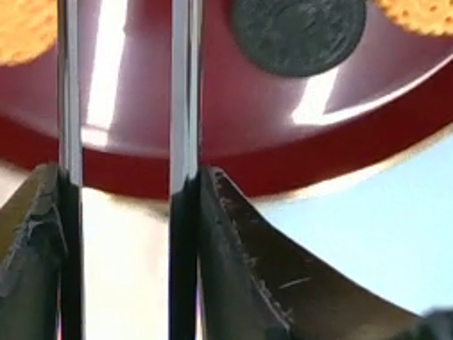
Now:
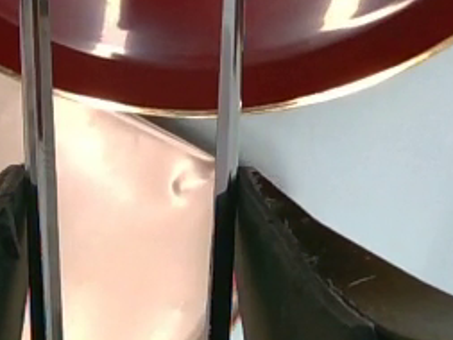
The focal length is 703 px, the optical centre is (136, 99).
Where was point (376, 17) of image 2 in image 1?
[365, 109]
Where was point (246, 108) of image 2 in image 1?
hidden
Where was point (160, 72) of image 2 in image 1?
[151, 162]
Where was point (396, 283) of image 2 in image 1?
on the gripper
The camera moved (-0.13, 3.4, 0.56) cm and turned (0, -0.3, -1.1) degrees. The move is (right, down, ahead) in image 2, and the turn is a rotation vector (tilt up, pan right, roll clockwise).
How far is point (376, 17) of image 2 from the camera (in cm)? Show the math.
In image 1: (365, 109)
Lens distortion: small
Without the rotation = (365, 109) rotated by (0, 0.3, 1.1) degrees = (369, 113)
Disparity in y = 113 - 17 = 96 px
Pixels from centre = 113 - 99 = 14 px
Depth = (focal length * move down - pixels from centre * move ahead) / disparity = (703 * 3.4 - 14 * 0.56) / 96 = (2390.2 - 7.84) / 96 = 2382.36 / 96 = 24.8 cm
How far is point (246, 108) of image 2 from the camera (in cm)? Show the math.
In image 1: hidden, so can't triangulate
Depth by eye ~ 24.4 cm
